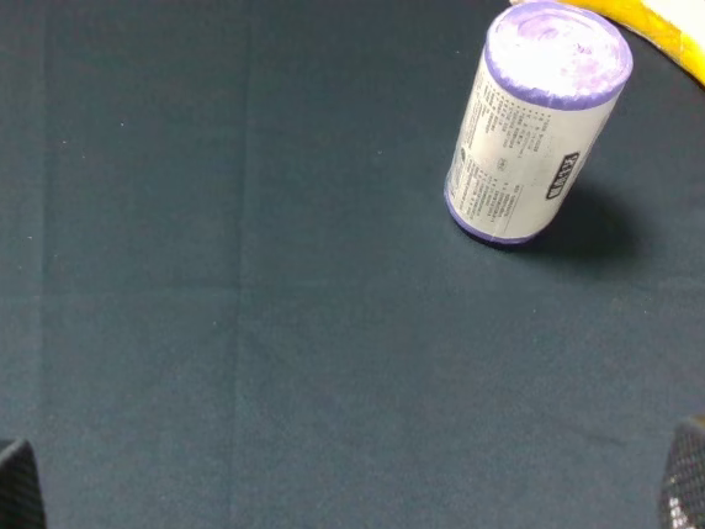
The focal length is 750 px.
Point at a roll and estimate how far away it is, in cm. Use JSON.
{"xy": [534, 123], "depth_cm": 34.0}
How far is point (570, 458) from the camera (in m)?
0.36
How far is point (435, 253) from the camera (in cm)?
41.5
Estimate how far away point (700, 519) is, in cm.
10.7
